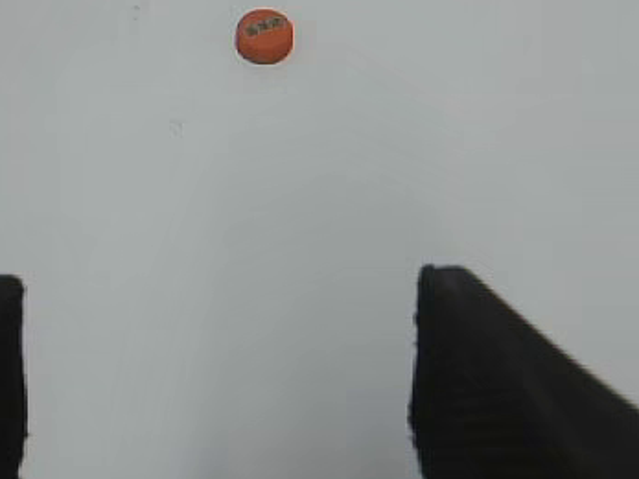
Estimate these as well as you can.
Please tell me the depth of pixel (x=164, y=395) as seen from the camera.
Answer: Pixel (x=164, y=395) sits about 0.35 metres away.
Please tell me the depth of pixel (x=584, y=345) as seen from the camera.
Answer: Pixel (x=584, y=345) sits about 0.38 metres away.
Please tell me the depth of pixel (x=115, y=391) as seen from the camera.
Answer: Pixel (x=115, y=391) sits about 0.35 metres away.
Please tell me the depth of pixel (x=358, y=441) as seen from the camera.
Answer: Pixel (x=358, y=441) sits about 0.35 metres away.
Please tell me the depth of pixel (x=162, y=297) as seen from the camera.
Answer: Pixel (x=162, y=297) sits about 0.37 metres away.
